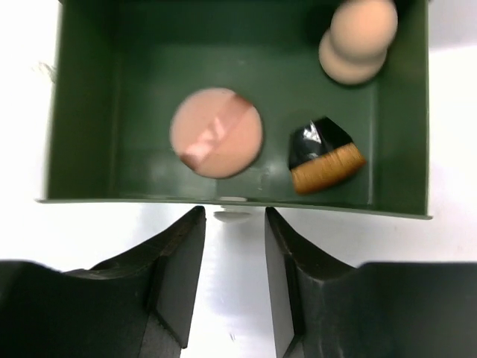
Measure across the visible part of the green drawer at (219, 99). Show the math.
Physical size ≈ 19.1 cm
Edge pixels: (55, 92), (427, 109)
Size in pixels = sqrt((427 - 55)^2 + (109 - 92)^2) = 372 px
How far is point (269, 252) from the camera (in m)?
0.118
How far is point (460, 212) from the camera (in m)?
0.188
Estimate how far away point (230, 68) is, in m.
0.195
